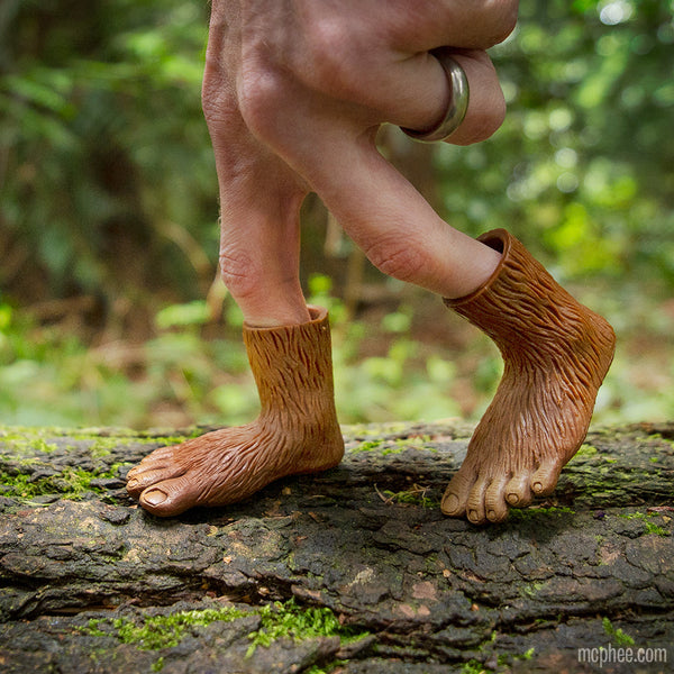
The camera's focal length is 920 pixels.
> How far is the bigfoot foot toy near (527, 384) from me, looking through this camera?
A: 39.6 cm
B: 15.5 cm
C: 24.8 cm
C
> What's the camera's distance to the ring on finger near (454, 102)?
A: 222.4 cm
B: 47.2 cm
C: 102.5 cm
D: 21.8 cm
D
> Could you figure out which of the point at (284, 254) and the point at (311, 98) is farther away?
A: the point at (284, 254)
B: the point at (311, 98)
A
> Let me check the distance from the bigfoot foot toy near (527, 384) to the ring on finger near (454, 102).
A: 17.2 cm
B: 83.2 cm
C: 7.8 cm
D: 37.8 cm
C
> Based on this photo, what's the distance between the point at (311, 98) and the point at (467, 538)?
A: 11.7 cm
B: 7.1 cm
A
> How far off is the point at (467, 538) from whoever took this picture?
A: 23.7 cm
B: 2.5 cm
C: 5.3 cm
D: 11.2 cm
A
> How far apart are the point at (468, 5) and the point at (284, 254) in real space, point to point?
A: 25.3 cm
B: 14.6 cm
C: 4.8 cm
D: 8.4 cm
D
